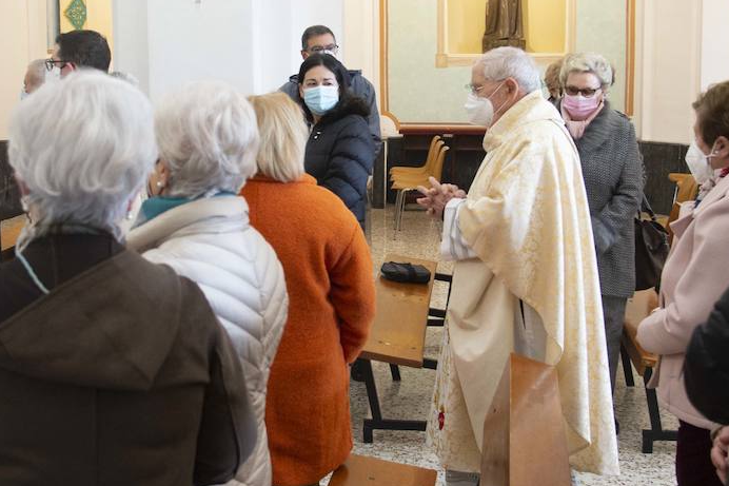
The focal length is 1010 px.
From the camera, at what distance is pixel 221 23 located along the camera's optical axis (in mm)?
6496

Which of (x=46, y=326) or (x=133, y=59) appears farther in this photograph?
(x=133, y=59)

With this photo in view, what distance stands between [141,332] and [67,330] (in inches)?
4.2

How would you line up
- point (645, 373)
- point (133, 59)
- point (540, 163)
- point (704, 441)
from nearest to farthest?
point (704, 441)
point (540, 163)
point (645, 373)
point (133, 59)

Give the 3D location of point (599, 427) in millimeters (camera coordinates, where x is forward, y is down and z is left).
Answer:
(3492, 616, -787)

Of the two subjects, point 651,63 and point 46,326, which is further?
point 651,63

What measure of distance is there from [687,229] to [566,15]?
11264mm

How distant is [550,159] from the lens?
10.8ft

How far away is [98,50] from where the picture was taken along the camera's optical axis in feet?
16.3

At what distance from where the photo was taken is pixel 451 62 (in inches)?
530

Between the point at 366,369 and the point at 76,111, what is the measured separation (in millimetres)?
3403

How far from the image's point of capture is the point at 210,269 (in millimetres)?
1952

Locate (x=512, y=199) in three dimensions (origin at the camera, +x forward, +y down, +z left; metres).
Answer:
(3.28, -0.14, -0.47)

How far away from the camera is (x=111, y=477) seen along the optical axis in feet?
4.97

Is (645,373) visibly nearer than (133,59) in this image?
Yes

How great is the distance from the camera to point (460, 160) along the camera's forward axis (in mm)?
12993

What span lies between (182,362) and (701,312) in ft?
4.40

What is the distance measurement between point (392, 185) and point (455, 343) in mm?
7926

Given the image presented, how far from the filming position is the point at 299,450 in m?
2.70

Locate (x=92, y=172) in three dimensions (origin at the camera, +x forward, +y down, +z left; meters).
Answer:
(1.49, -0.11, 0.41)

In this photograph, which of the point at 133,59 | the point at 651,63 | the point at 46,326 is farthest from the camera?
the point at 651,63

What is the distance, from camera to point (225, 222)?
2.04 meters

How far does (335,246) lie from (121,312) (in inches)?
47.4
